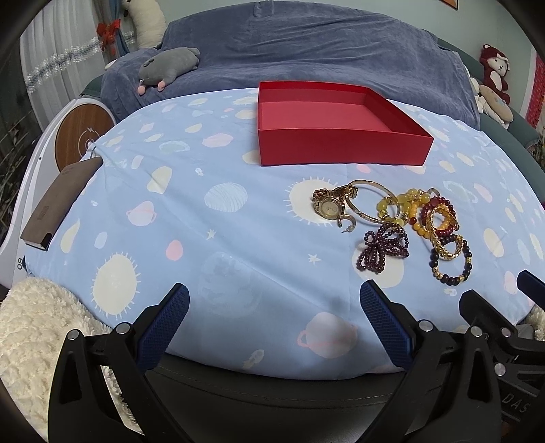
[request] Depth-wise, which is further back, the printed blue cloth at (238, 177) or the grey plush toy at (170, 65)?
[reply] the grey plush toy
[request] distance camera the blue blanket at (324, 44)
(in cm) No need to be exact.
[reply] roughly 90 centimeters
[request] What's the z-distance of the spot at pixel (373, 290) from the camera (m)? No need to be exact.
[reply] roughly 0.10 meters
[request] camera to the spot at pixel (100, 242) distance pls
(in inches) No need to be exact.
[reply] roughly 7 inches
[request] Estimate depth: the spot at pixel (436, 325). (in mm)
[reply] roughly 117 millimeters
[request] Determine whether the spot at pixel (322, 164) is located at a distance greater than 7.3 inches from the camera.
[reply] yes
